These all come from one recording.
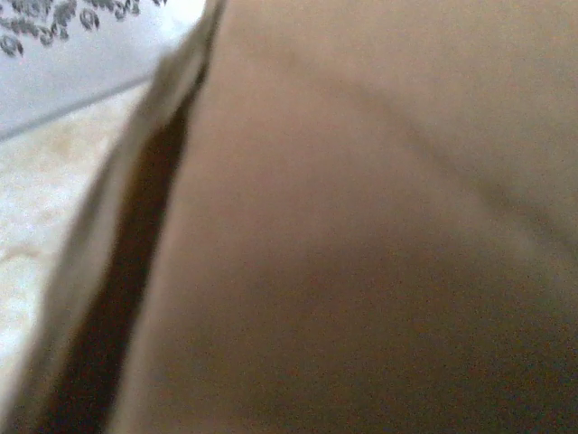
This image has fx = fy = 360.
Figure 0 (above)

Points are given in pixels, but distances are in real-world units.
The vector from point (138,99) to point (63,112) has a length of 78 millimeters.
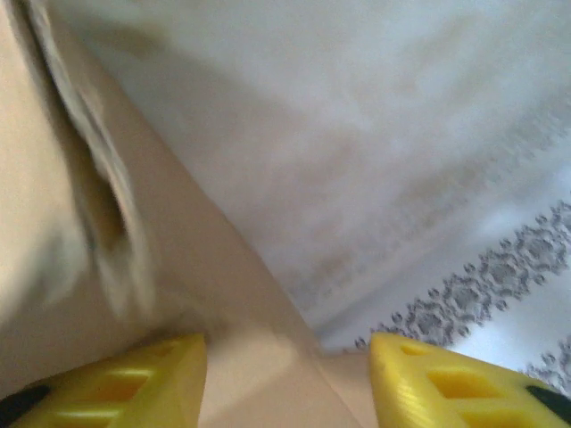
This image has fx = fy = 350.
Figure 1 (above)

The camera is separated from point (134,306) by 86 millimeters.
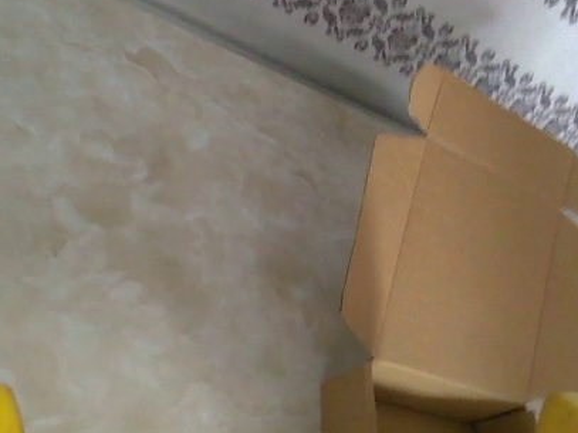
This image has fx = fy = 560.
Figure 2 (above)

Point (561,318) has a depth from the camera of 403 millimeters.
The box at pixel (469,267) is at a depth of 376 millimeters.
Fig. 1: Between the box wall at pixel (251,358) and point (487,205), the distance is 370 millimeters.
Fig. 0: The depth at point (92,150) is 251 millimeters.
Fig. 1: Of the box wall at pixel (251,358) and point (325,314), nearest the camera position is the box wall at pixel (251,358).
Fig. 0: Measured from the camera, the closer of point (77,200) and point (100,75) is point (77,200).
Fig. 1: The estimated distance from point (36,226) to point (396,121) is 128 millimeters.
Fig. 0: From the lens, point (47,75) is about 287 millimeters away.
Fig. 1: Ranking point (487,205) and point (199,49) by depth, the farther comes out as point (487,205).
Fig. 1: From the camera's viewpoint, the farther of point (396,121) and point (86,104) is point (396,121).
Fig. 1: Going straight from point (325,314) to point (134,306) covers 345 millimeters.
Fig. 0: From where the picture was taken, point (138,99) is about 279 millimeters away.
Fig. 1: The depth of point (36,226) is 71 millimeters.
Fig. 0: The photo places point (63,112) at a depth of 301 millimeters.
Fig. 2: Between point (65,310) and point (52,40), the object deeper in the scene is point (52,40).
